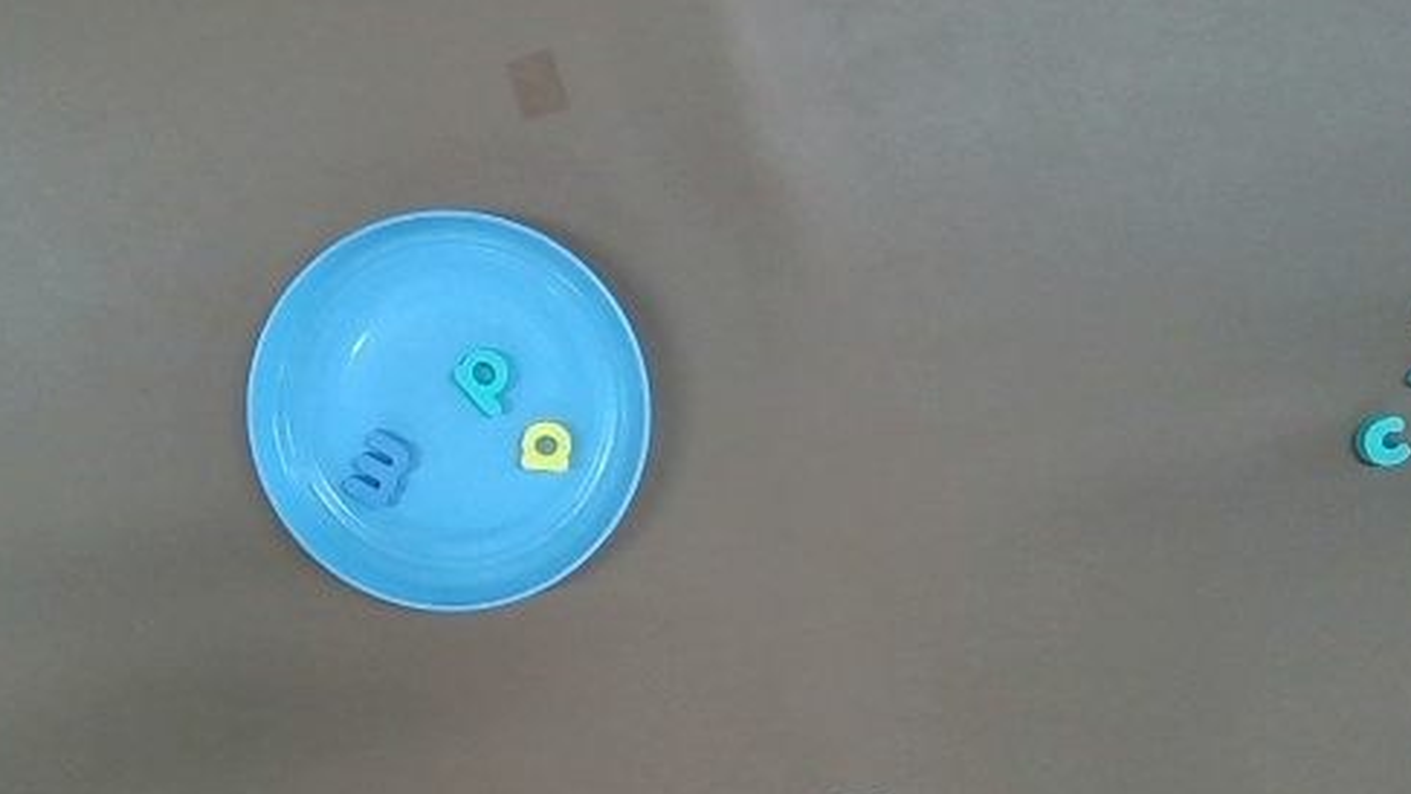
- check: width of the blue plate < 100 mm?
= No
